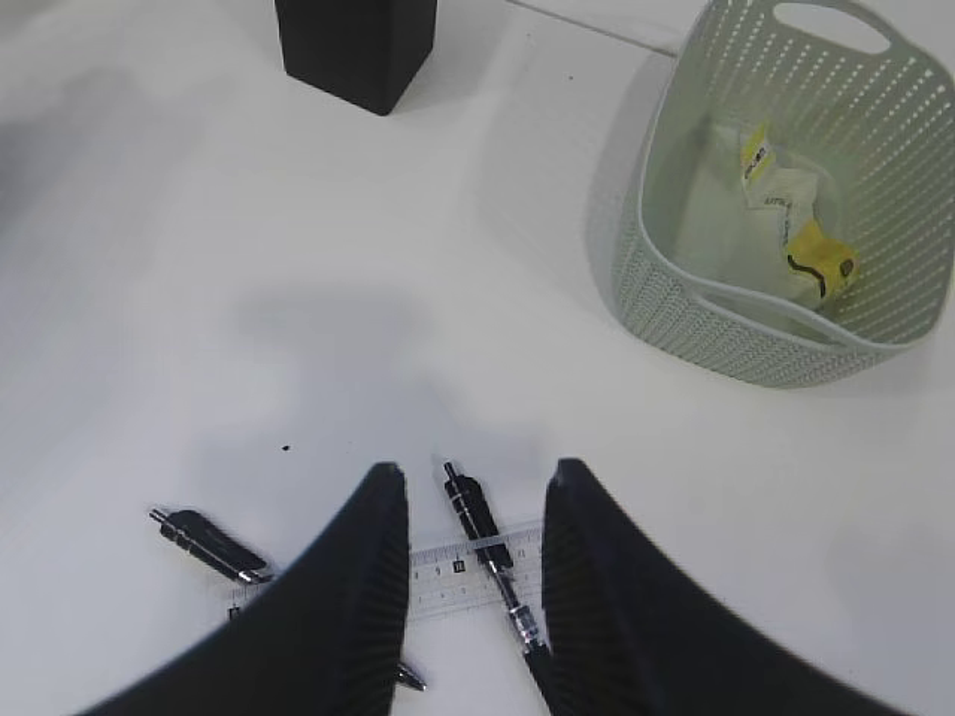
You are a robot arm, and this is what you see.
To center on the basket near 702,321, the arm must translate right.
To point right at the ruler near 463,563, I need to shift 0 inches left and 7 inches down.
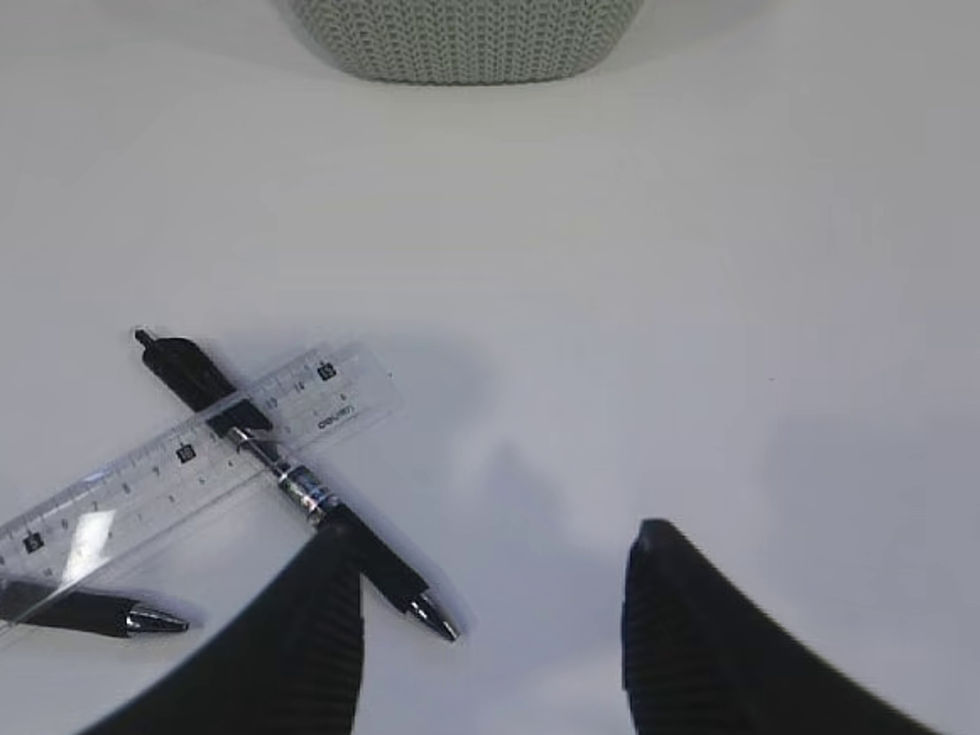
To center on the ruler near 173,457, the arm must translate left.
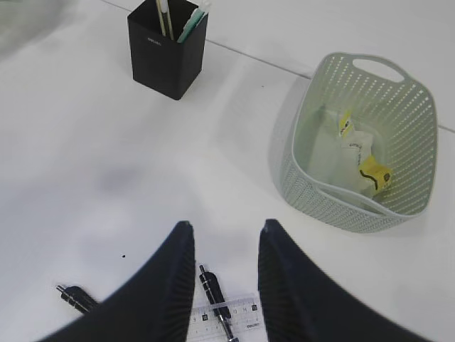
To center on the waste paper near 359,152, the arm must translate right.
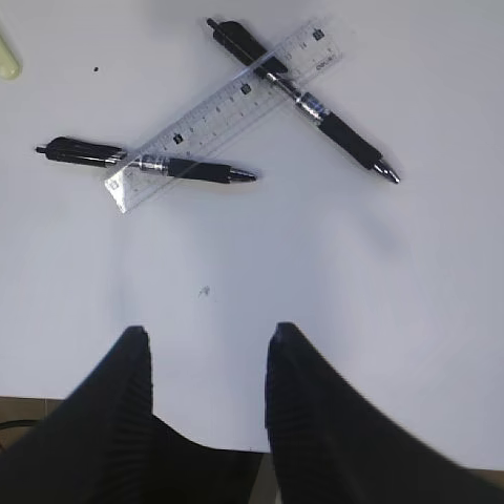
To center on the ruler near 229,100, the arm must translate right.
